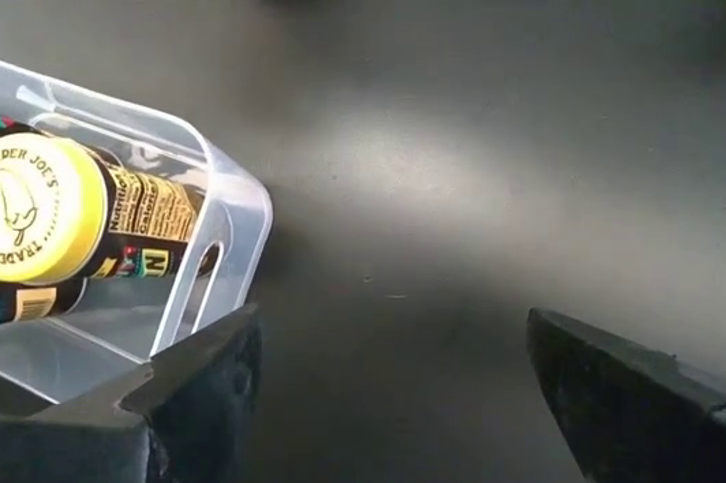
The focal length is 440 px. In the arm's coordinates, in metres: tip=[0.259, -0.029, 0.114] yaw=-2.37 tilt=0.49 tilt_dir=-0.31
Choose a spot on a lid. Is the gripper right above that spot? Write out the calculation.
Lid: pixel (27, 210)
Going straight down, the gripper lands at: (435, 301)
Gap right in the image ~ -0.119 m
Gap up in the image ~ 0.033 m
Image right, in the arm's axes = (cos(yaw), sin(yaw)) = (cos(-2.37), sin(-2.37)) = (-0.717, -0.697)
Image up, in the arm's axes = (-sin(yaw), cos(yaw)) = (0.697, -0.717)
Move = gap right * image right + gap up * image up = -0.119 * (-0.717, -0.697) + 0.033 * (0.697, -0.717) = (0.108, 0.059) m
New position = tip + move = (0.259, -0.029) + (0.108, 0.059) = (0.367, 0.030) m
Distance to move = sqrt(0.108**2 + 0.059**2) = 0.123 m
Lined up (within 0.02 m)? 0.123 >= 0.02, so no
